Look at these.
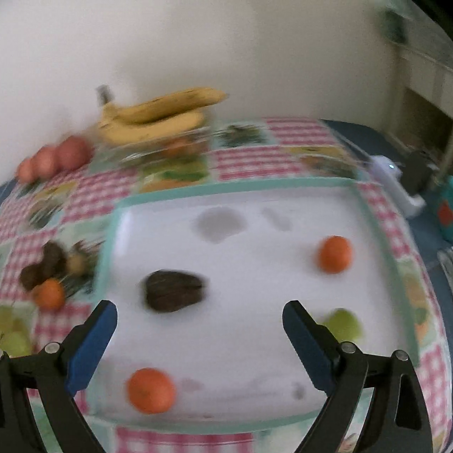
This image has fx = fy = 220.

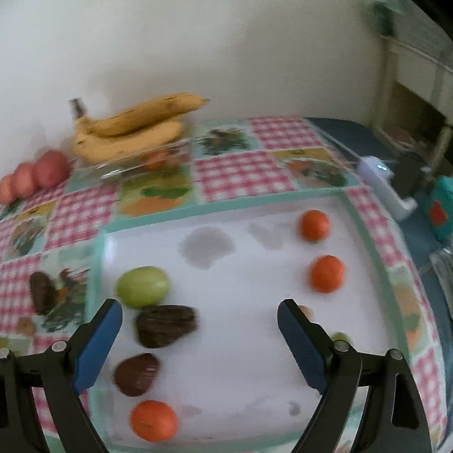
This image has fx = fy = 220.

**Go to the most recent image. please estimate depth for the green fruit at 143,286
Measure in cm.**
17.6 centimetres

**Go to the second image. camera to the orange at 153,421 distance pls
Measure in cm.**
11.9 centimetres

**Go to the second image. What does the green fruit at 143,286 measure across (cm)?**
3.4 centimetres

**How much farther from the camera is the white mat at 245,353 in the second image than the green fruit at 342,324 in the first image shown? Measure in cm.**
3.8 centimetres

